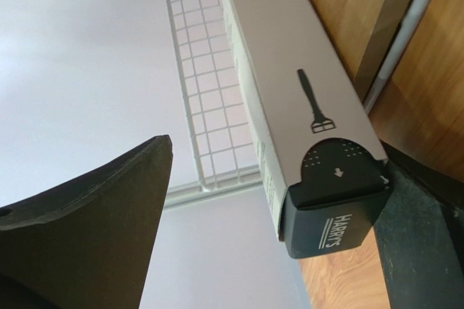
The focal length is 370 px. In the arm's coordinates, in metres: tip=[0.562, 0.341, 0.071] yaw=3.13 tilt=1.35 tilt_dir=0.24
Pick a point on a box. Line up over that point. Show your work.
Box: pixel (322, 157)
Where the gripper would land: (378, 119)
Error right in the image ≈ 0.019 m (measured parallel to the ground, though from here the point appears left of the landing spot)
Error up in the image ≈ 0.032 m (measured parallel to the ground, though from here the point appears below the landing spot)
Image right, in the arm's axes = (cos(yaw), sin(yaw)) = (cos(3.13), sin(3.13)) = (-1.000, 0.012)
Image up, in the arm's axes = (-sin(yaw), cos(yaw)) = (-0.012, -1.000)
Move = error right * image right + error up * image up = 0.019 * (-1.000, 0.012) + 0.032 * (-0.012, -1.000) = (-0.019, -0.032) m
New position = tip + move = (0.562, 0.341) + (-0.019, -0.032) = (0.543, 0.309) m
Length of the move = sqrt((-0.019)^2 + (-0.032)^2) = 0.037 m
Lined up before the move (within 0.02 m)? 0.037 >= 0.02, so no
